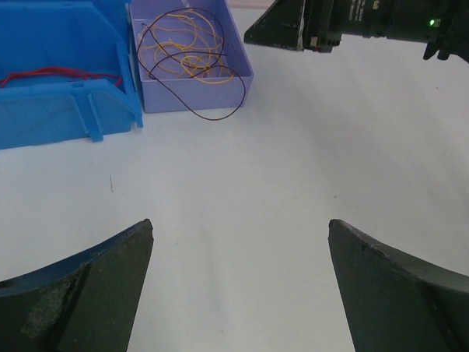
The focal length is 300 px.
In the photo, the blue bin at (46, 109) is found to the left of the gripper.
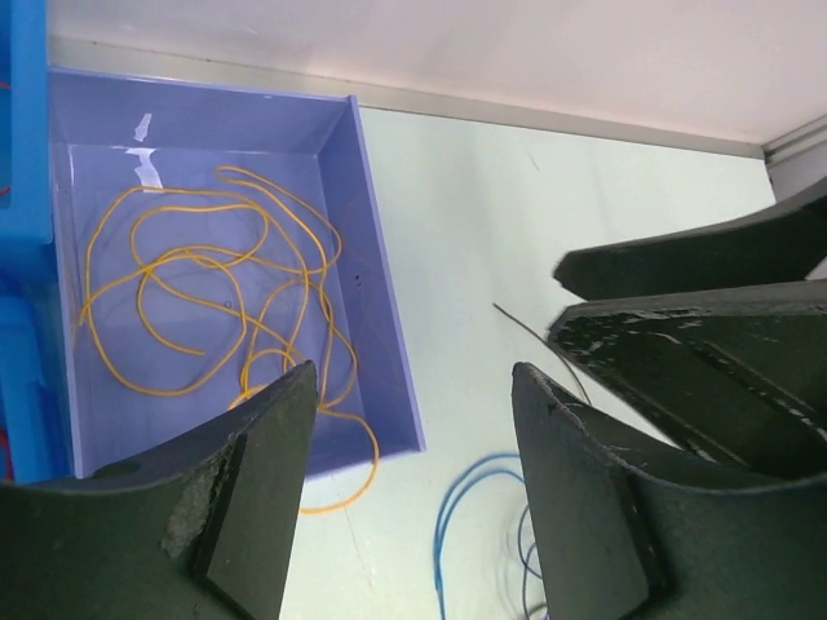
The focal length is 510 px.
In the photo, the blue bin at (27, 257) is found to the left of the gripper.
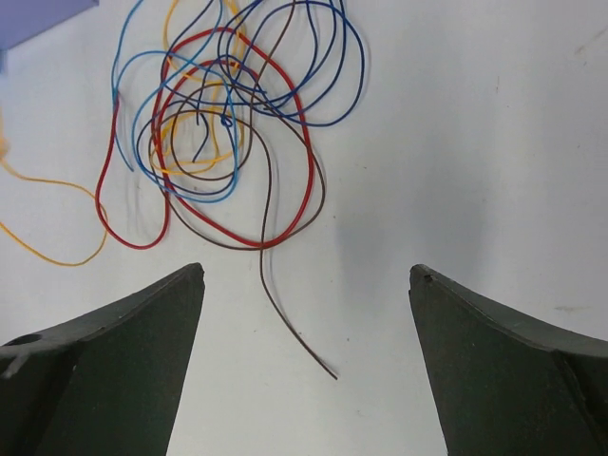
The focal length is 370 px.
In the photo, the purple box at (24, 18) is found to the left of the gripper.
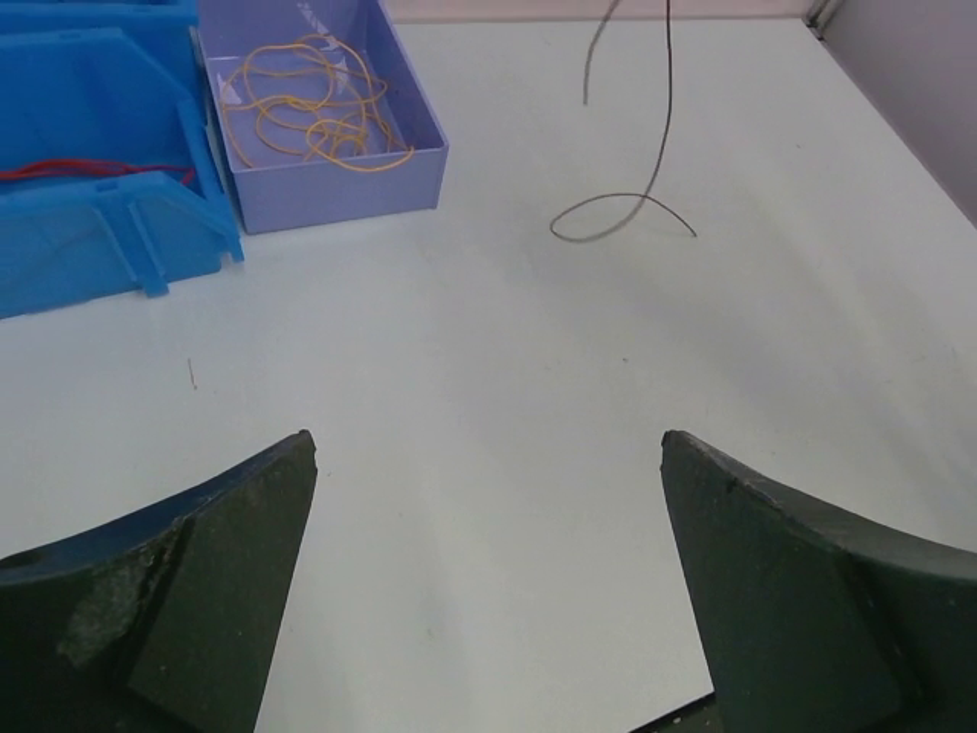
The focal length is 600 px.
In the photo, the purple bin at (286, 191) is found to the left of the gripper.
